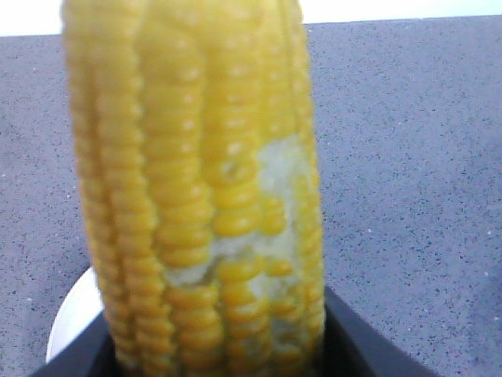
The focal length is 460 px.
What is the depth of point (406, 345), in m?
0.39
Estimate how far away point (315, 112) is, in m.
0.49
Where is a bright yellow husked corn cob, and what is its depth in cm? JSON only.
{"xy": [191, 107], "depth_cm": 7.5}
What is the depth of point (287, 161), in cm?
8.4
